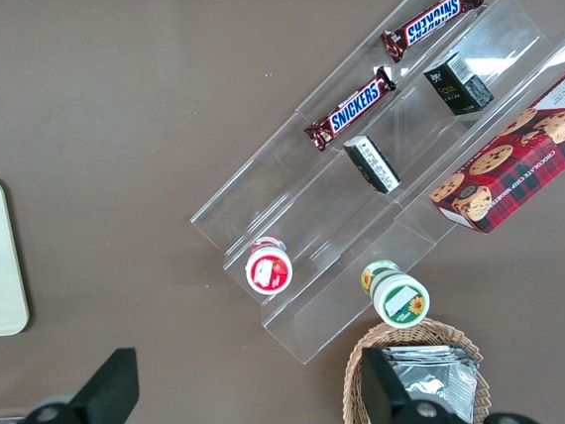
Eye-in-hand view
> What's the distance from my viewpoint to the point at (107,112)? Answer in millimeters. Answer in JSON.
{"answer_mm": 574}
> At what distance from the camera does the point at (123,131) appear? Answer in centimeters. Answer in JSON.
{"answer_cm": 58.0}
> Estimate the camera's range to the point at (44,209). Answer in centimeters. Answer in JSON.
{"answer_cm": 59.1}
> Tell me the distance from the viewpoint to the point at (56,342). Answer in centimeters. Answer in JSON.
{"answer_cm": 62.4}
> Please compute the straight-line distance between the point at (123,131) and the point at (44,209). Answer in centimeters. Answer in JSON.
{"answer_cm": 17.0}
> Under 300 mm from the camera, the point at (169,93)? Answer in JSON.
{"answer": false}
